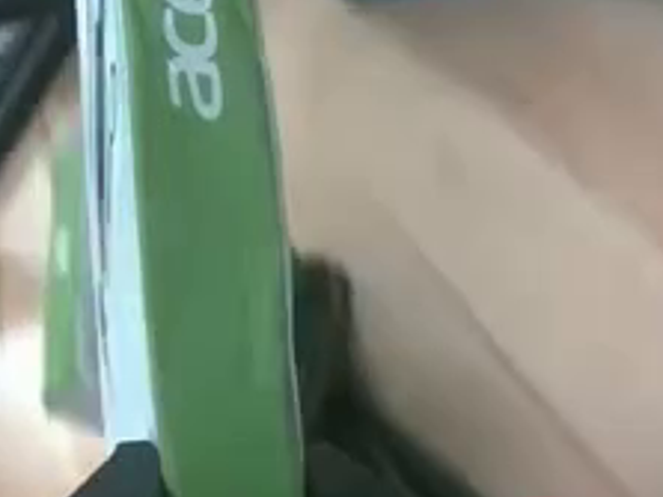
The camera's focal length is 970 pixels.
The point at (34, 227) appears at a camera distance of 57.6 centimetres.
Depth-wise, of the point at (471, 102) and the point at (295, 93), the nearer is the point at (471, 102).
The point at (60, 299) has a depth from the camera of 28.0 centimetres.
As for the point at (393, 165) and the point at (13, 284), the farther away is the point at (13, 284).
